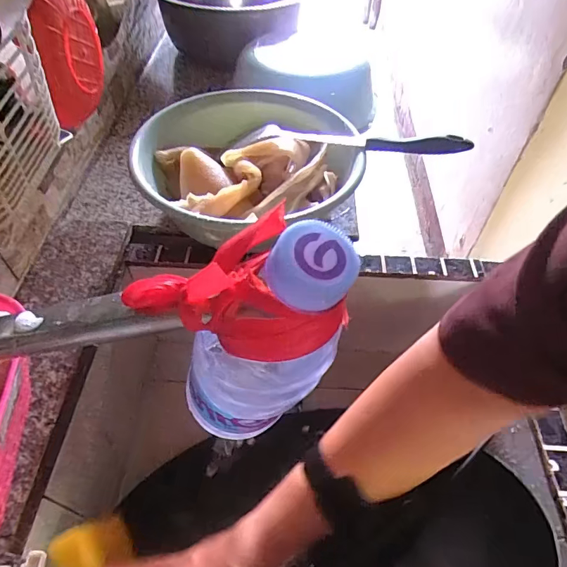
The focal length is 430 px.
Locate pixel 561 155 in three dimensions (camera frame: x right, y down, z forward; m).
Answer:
(0.642, -0.295, 0.987)

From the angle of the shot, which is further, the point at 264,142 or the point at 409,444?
the point at 264,142

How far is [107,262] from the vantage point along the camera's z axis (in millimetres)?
548

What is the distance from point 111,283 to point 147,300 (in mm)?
384

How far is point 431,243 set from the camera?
64.30 inches

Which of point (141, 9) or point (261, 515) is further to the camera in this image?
point (141, 9)

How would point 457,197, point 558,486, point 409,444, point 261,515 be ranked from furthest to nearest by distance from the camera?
1. point 457,197
2. point 558,486
3. point 261,515
4. point 409,444

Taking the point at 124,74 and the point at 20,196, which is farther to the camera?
the point at 124,74

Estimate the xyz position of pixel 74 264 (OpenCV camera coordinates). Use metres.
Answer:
(-0.267, -0.025, 0.547)

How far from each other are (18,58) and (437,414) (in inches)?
16.08

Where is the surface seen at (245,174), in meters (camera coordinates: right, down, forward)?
(-0.050, -0.143, 0.562)

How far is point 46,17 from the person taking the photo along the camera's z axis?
422 millimetres

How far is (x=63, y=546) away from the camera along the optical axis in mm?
364

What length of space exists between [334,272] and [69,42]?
0.47m

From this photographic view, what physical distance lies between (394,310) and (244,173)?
11.46 inches

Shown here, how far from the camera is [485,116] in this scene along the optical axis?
1.11 meters

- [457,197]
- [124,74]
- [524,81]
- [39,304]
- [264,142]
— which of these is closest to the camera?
[39,304]

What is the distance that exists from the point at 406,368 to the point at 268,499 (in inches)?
6.16

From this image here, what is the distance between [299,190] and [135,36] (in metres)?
0.56

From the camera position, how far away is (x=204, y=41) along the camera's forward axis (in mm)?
938

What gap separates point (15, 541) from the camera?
0.36 meters

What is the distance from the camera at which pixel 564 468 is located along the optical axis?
1.353 feet

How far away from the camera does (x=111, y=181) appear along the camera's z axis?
665mm
